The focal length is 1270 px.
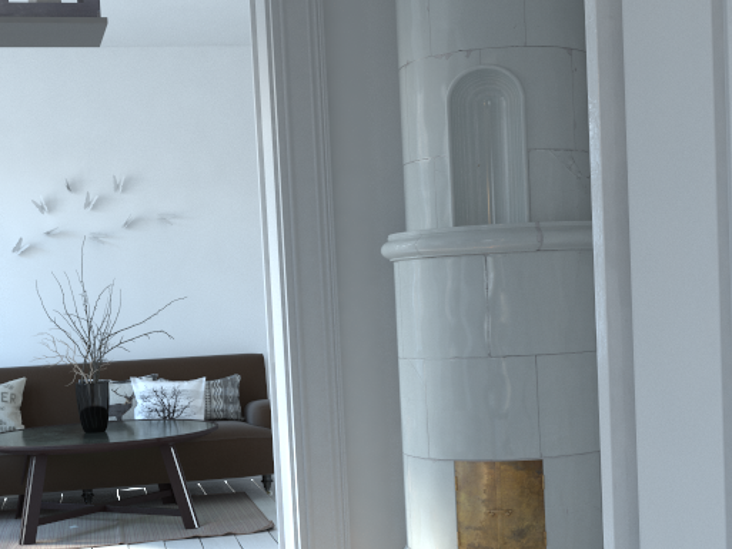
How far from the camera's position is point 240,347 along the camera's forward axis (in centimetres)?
825

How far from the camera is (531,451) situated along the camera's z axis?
12.5 feet

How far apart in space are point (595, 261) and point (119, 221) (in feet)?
22.1

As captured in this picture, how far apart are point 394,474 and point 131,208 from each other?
13.9ft

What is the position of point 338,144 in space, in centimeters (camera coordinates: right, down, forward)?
(-9, -44, 436)

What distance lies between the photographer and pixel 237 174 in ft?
27.2

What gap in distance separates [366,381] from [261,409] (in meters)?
3.22

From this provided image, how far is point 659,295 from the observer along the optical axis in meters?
1.48

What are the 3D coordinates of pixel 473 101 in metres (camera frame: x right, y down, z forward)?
(0.33, -0.53, 4.01)

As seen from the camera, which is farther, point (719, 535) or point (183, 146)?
point (183, 146)

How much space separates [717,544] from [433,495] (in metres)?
2.61

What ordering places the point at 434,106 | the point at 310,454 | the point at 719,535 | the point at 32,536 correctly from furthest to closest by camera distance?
the point at 32,536
the point at 310,454
the point at 434,106
the point at 719,535

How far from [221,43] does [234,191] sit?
0.94 meters

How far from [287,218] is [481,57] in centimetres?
85

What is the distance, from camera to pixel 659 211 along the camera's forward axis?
1475 millimetres

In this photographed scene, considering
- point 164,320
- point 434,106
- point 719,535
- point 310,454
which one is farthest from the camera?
point 164,320

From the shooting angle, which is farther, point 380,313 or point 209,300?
point 209,300

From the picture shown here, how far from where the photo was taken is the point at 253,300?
8.28 metres

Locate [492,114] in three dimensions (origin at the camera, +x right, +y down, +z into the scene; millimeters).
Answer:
(393, -492, 4006)

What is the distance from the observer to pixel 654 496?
151 cm

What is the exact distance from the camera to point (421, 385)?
3.97m

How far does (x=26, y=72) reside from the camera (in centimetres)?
801

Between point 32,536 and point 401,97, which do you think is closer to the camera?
point 401,97
